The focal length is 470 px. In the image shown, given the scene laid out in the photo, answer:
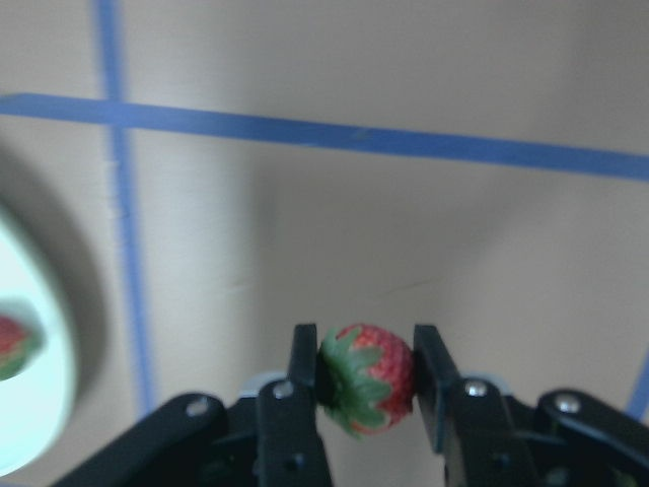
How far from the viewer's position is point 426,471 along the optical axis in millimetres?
81

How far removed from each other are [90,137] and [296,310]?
0.375 ft

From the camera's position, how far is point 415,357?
0.454 feet

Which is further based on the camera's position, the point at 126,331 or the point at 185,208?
the point at 126,331

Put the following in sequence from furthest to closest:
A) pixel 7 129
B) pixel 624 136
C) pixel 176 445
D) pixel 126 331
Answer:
1. pixel 126 331
2. pixel 7 129
3. pixel 624 136
4. pixel 176 445

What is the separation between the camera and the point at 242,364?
0.231 m

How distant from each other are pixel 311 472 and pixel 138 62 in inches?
6.53

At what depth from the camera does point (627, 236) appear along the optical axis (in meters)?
0.190

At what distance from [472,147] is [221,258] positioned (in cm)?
11.5

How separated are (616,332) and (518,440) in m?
0.147

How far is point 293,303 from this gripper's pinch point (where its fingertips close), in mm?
64

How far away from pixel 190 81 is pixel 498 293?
6.04 inches

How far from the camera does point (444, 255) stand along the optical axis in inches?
7.88

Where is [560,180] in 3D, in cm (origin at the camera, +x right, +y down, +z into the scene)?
(8.8, -2.4, 18.4)

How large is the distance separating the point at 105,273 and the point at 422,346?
0.157 meters

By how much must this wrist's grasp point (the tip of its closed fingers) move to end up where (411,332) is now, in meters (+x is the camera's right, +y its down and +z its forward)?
(0.024, 0.003, 0.056)

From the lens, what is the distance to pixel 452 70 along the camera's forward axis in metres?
0.174

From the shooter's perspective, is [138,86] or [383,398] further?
[138,86]

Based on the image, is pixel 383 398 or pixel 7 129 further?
pixel 7 129

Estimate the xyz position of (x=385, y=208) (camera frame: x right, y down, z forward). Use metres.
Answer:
(0.022, -0.014, 0.195)

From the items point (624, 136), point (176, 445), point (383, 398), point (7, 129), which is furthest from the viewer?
point (7, 129)

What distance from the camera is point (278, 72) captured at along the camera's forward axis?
18.0 centimetres

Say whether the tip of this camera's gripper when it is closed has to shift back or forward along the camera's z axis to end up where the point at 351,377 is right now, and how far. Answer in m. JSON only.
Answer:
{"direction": "back", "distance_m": 0.032}

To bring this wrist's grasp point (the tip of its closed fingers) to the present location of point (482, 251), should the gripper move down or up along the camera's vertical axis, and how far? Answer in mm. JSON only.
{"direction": "up", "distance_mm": 35}

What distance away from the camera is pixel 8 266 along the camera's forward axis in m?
0.208

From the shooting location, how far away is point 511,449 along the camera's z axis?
8.6 centimetres

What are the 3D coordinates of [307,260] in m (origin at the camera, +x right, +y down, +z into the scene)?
(-0.011, 0.008, 0.207)
